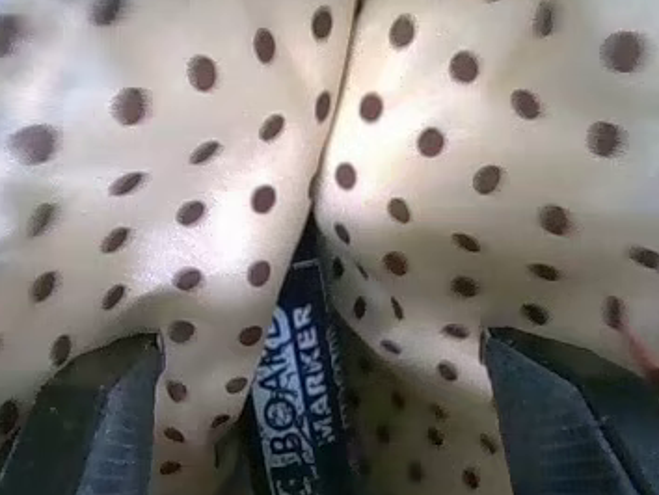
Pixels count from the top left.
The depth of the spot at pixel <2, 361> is 7.3 centimetres.
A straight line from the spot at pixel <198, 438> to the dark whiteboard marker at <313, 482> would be 2.1 centimetres long.
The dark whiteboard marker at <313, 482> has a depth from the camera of 12.1 centimetres.
